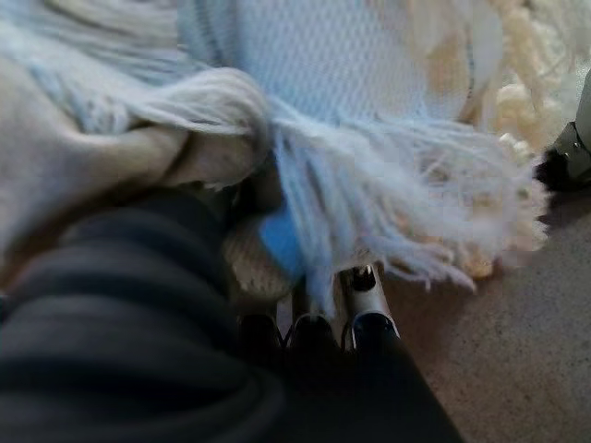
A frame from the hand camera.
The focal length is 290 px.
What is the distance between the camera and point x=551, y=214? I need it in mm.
339 millimetres or so.
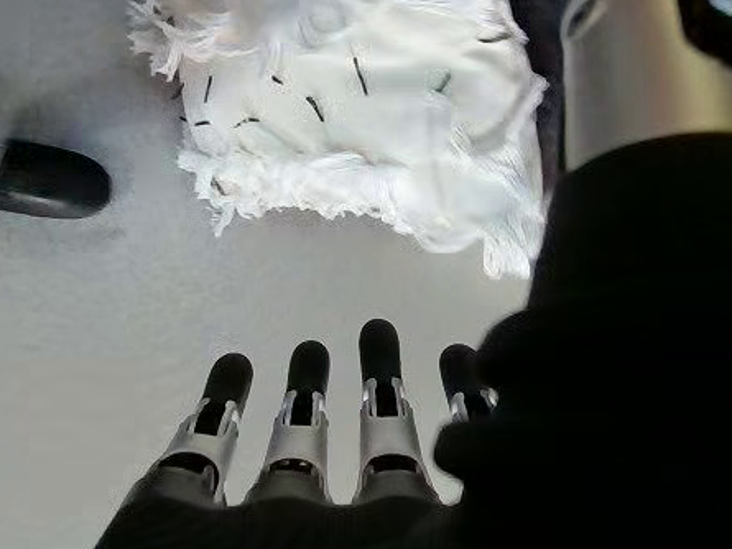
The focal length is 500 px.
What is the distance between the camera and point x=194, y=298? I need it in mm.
580 millimetres or so.
